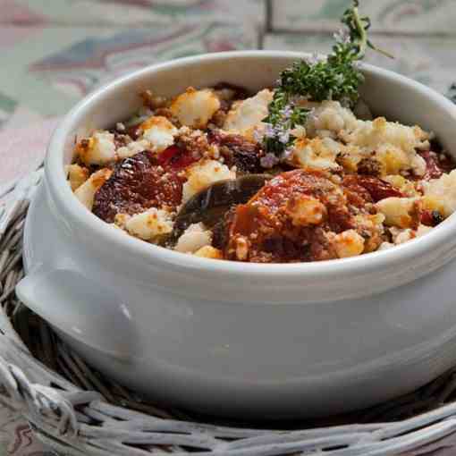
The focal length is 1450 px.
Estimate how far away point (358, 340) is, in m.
0.439
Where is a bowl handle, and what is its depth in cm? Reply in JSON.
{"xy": [80, 309], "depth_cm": 44.8}
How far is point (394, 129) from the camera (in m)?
0.505
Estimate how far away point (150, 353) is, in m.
0.445
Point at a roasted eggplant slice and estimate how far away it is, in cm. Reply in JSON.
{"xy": [215, 202], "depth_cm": 46.9}
